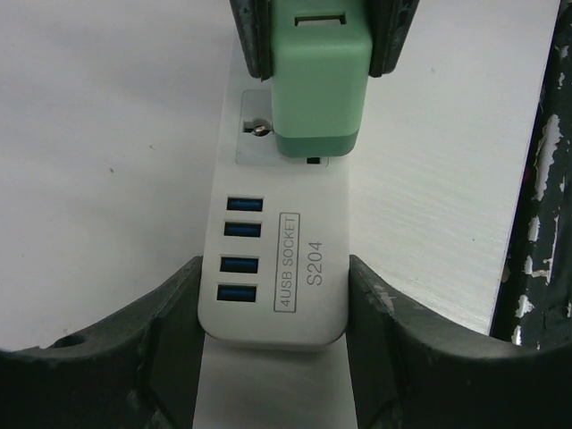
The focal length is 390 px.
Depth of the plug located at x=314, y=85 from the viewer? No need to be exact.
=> 10 cm
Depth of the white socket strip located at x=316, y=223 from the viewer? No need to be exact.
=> 13 cm
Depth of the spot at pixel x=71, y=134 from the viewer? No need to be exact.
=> 18 cm
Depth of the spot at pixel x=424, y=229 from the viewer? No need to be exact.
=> 16 cm
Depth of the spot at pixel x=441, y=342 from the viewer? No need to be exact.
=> 7 cm
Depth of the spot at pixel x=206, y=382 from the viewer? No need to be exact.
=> 14 cm
